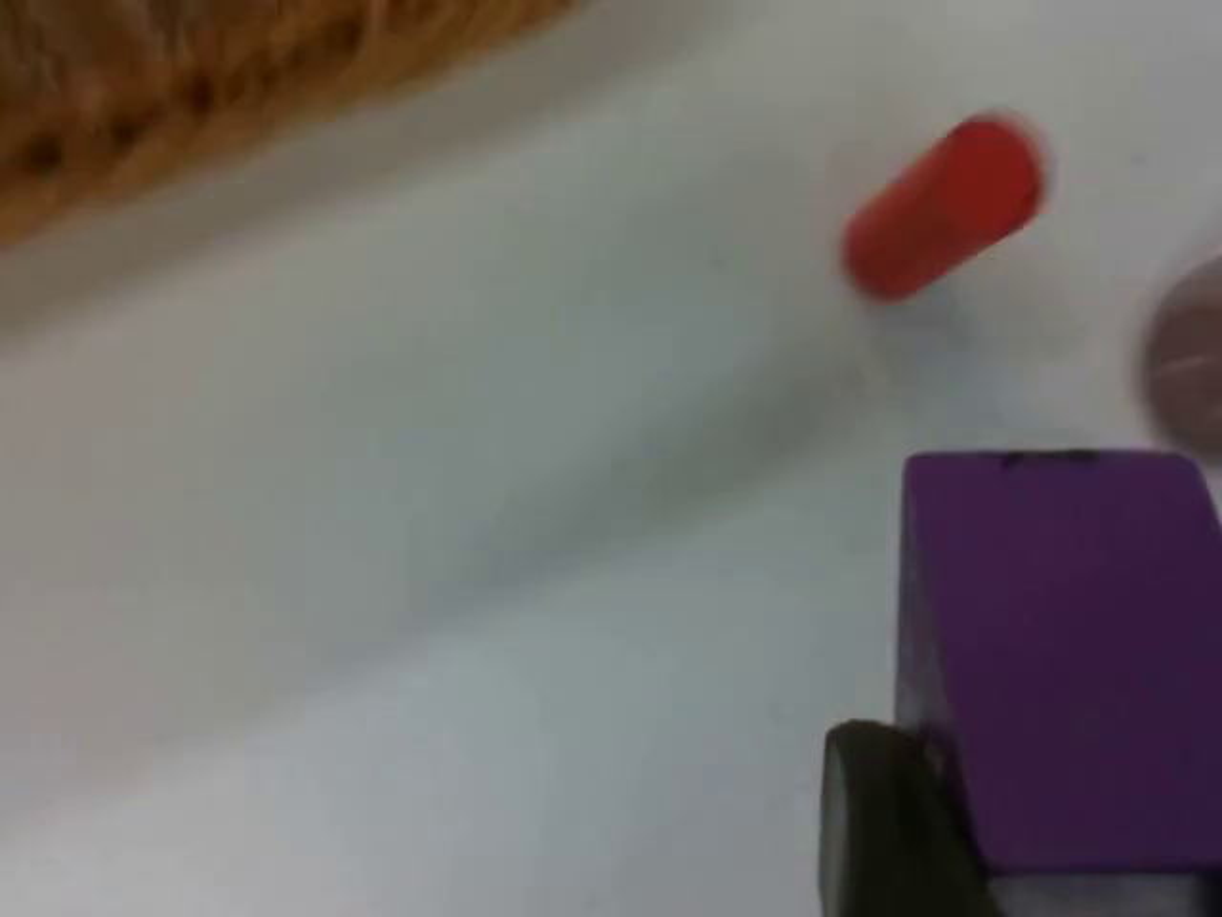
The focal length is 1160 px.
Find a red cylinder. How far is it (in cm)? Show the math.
Location: (946, 207)
Endpoints: (912, 164), (972, 255)
Apparent size = √((972 − 912)² + (255 − 164)²) = 109 px
True size ≈ 2.7 cm
Distance = focal length × true size / apparent size = 1160 × 2.7 / 109 = 28.7 cm
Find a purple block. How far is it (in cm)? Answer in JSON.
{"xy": [1060, 658], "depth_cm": 11.4}
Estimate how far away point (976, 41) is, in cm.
34.5
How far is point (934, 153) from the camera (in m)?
0.283
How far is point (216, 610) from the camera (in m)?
0.300
